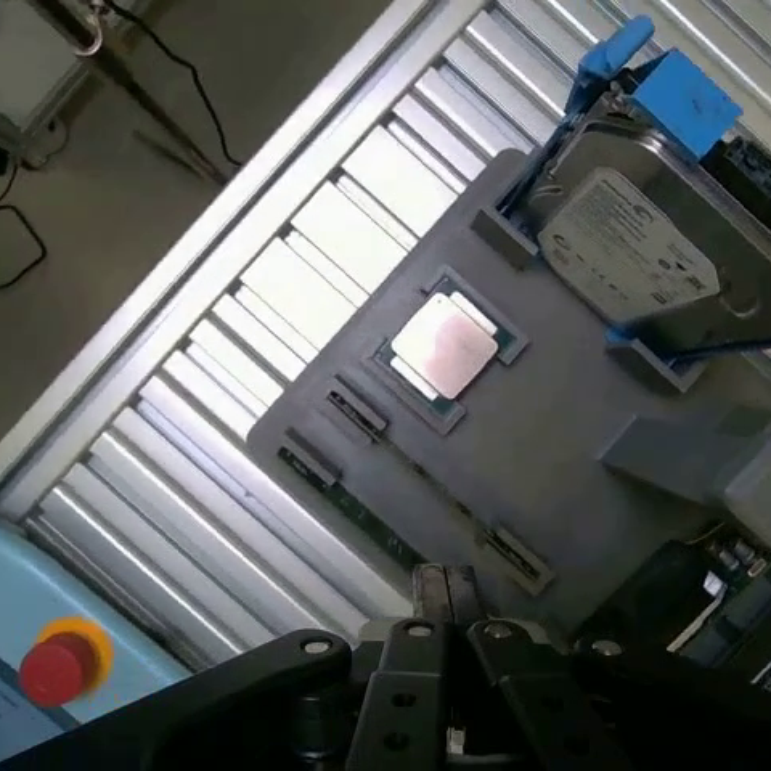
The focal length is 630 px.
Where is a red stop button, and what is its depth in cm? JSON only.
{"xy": [60, 667], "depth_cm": 27.5}
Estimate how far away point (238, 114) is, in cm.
113.1
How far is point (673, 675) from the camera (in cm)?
9.3
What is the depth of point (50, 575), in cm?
29.5
